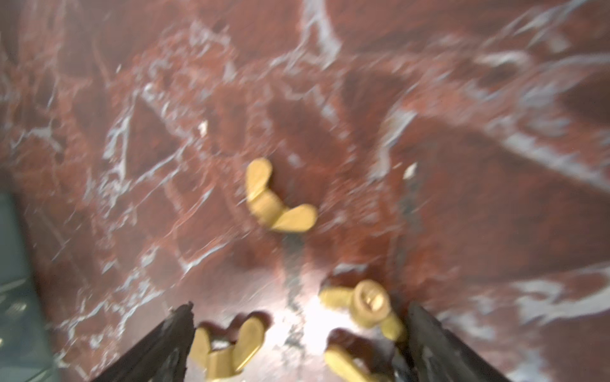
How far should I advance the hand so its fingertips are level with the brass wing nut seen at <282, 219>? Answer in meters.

Around 0.021 meters.

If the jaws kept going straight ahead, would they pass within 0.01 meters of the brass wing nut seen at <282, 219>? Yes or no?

No.

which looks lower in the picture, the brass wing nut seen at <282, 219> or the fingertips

The fingertips.

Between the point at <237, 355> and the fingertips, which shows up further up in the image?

The fingertips.

